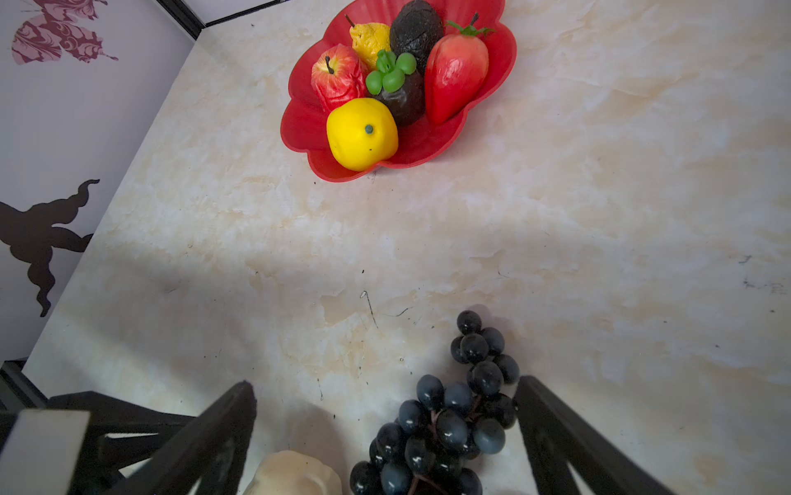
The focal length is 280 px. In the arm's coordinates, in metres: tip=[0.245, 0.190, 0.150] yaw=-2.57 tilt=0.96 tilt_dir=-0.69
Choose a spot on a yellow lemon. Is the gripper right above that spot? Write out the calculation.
Yellow lemon: pixel (361, 124)
Spot straight below the gripper: (446, 388)
Offset right in the image ≈ -0.049 m
Offset up in the image ≈ 0.185 m
Image right, in the arm's axes = (cos(yaw), sin(yaw)) = (cos(-2.57), sin(-2.57)) = (-0.841, -0.541)
Image up, in the arm's axes = (-sin(yaw), cos(yaw)) = (0.541, -0.841)
Move = offset right × image right + offset up × image up = -0.049 × (-0.841, -0.541) + 0.185 × (0.541, -0.841) = (0.141, -0.129) m
Goal = tip + move = (0.245, 0.190) + (0.141, -0.129) = (0.386, 0.061) m
Length of the move = √(0.141² + (-0.129)²) = 0.191 m
Lined up (within 0.02 m)? 0.191 ≥ 0.02, so no
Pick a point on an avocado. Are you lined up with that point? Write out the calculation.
Avocado: pixel (415, 29)
Spot straight below the gripper: (446, 388)
Offset right in the image ≈ -0.001 m
Offset up in the image ≈ 0.305 m
Image right, in the arm's axes = (cos(yaw), sin(yaw)) = (cos(-2.57), sin(-2.57)) = (-0.841, -0.541)
Image up, in the arm's axes = (-sin(yaw), cos(yaw)) = (0.541, -0.841)
Move = offset right × image right + offset up × image up = -0.001 × (-0.841, -0.541) + 0.305 × (0.541, -0.841) = (0.166, -0.256) m
Goal = tip + move = (0.245, 0.190) + (0.166, -0.256) = (0.411, -0.066) m
Length of the move = √(0.166² + (-0.256)²) = 0.305 m
Lined up (within 0.02 m)? 0.305 ≥ 0.02, so no
